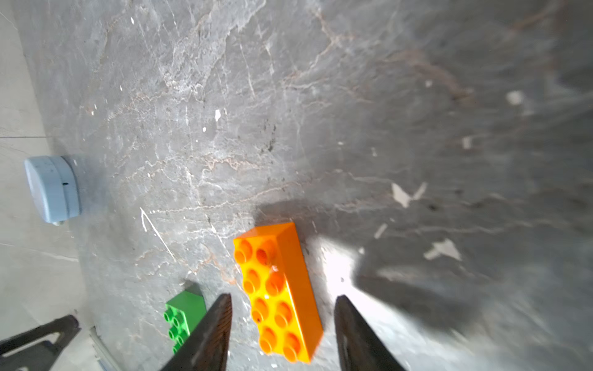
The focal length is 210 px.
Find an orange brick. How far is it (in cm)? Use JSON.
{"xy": [268, 254], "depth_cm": 9.9}
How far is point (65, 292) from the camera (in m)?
0.467
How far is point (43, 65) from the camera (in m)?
0.302
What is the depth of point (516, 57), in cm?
6.1
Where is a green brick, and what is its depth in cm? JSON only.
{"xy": [184, 313], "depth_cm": 17.0}
